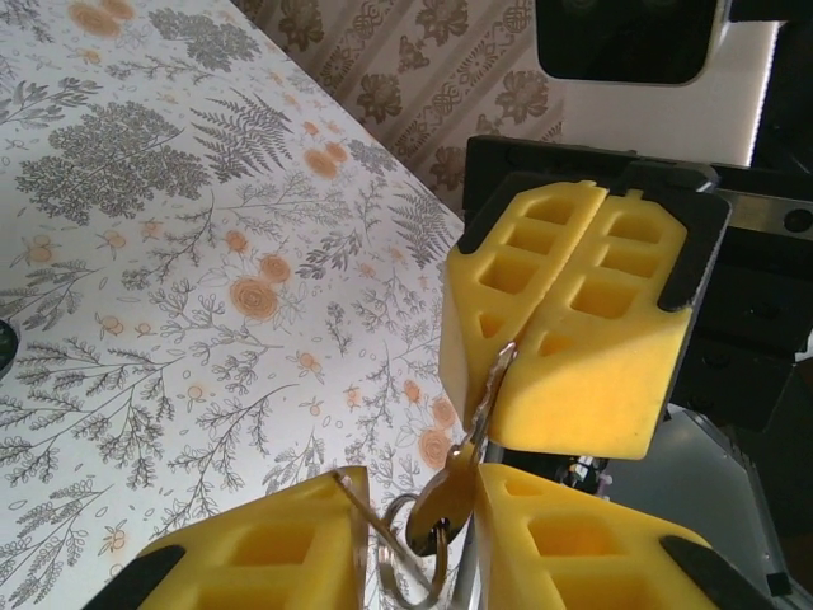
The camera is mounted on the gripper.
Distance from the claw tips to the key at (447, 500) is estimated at 0.007 meters.
